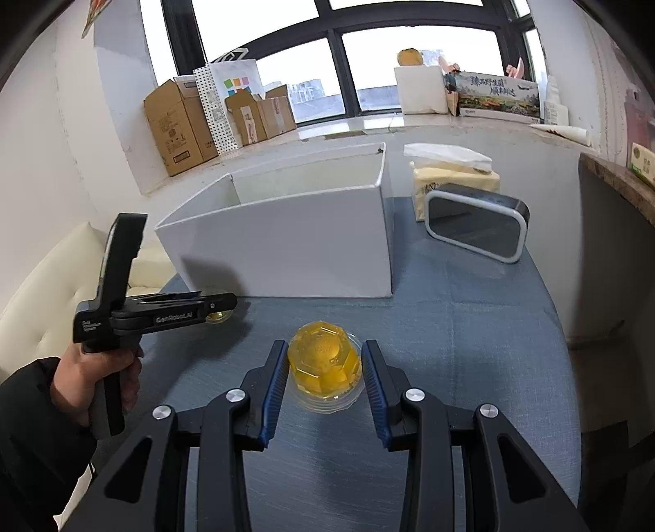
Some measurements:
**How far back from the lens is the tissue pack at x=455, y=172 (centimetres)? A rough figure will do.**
29 centimetres.

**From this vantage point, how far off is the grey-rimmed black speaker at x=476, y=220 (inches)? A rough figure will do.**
10 inches.

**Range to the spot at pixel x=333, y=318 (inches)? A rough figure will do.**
10 inches.

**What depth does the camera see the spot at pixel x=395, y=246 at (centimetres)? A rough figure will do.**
32 centimetres.

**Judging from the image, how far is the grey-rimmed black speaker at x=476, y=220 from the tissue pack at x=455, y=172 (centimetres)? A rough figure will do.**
9 centimetres.

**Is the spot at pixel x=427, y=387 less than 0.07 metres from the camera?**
No.

